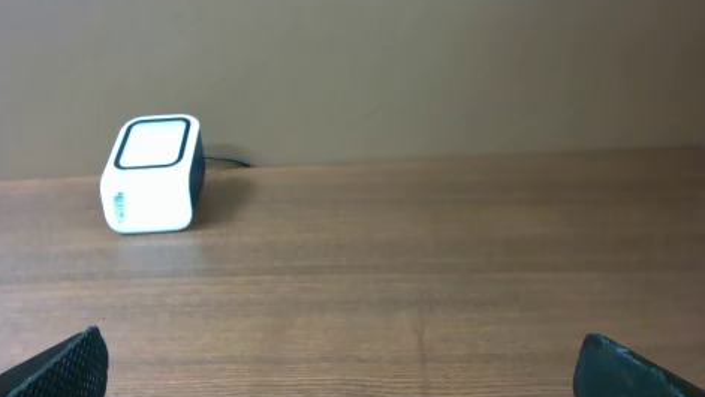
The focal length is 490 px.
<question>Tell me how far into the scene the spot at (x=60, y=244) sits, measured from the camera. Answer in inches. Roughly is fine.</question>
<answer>19 inches</answer>
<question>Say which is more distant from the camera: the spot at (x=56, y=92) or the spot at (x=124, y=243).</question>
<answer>the spot at (x=56, y=92)</answer>
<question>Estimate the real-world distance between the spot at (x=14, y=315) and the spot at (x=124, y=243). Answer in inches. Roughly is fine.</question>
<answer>5 inches</answer>
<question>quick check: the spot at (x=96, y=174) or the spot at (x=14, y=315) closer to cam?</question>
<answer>the spot at (x=14, y=315)</answer>
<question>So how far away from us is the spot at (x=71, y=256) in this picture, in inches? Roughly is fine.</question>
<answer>18 inches</answer>
